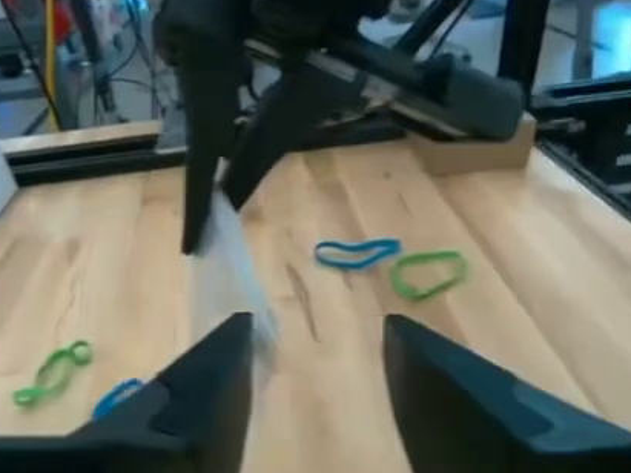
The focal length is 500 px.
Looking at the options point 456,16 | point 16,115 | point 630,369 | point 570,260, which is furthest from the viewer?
point 16,115

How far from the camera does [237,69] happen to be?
0.160m

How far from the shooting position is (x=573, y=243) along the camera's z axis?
434 mm

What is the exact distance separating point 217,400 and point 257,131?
120 millimetres

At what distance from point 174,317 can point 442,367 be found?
0.333 meters

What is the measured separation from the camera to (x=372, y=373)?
0.327 metres

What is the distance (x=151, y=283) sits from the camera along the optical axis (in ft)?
1.376

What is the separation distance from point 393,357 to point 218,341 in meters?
0.034

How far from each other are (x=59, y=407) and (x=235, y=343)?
29.0 cm

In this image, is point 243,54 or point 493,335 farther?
point 493,335

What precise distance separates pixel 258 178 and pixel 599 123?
2.049ft

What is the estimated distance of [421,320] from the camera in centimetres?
36.7

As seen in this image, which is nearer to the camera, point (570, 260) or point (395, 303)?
point (395, 303)

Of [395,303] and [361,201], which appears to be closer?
[395,303]

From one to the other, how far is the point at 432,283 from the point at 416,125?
0.199m

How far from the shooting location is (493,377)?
0.253 ft

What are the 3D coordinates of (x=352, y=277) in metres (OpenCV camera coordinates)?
(0.029, 0.034, 0.412)

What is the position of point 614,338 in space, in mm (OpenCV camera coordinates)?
(198, 68, 343)

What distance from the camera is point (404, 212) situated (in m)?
0.490

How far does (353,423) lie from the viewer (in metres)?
0.296

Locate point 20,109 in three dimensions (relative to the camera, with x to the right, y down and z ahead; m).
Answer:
(-1.807, -0.779, 2.922)

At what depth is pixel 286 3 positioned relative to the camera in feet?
0.523

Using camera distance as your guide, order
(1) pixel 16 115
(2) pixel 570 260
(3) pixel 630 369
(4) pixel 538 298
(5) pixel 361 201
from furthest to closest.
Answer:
(1) pixel 16 115, (5) pixel 361 201, (2) pixel 570 260, (4) pixel 538 298, (3) pixel 630 369
